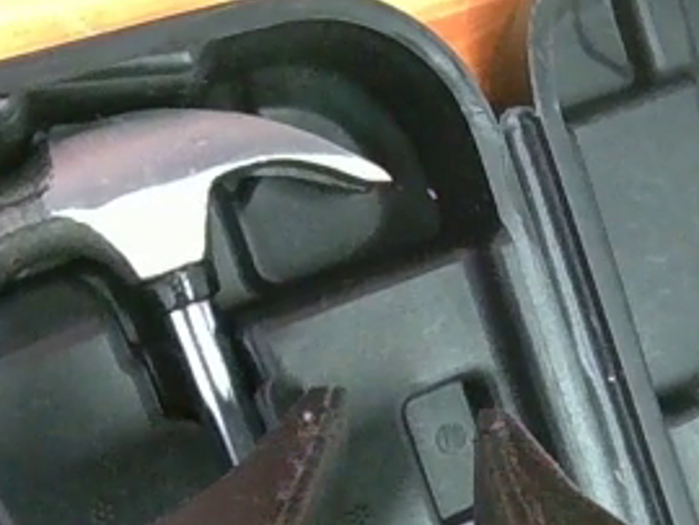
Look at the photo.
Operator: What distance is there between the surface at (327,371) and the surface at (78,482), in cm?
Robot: 4.0 cm
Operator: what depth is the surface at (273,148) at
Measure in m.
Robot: The depth is 0.161 m.
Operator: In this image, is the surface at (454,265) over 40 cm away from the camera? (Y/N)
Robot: N
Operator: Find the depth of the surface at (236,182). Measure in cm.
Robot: Looks like 17.8 cm.
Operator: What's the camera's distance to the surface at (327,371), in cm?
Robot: Somewhere near 15.9 cm.
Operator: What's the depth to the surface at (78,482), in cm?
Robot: The camera is 14.9 cm from the surface at (78,482).
